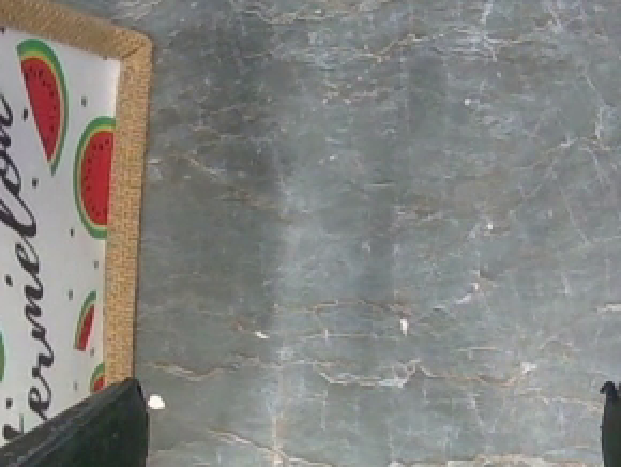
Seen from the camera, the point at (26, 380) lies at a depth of 26.4 cm.
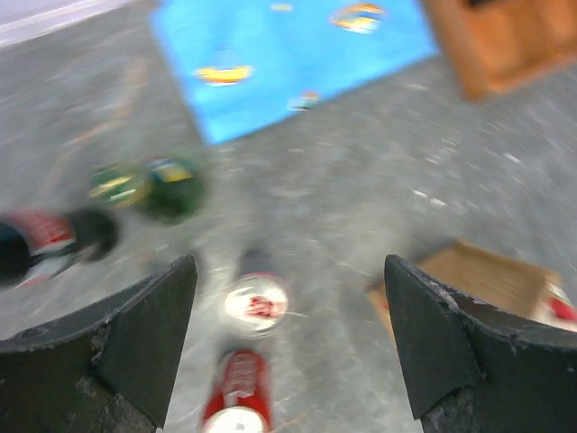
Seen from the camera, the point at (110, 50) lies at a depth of 38.8 cm.
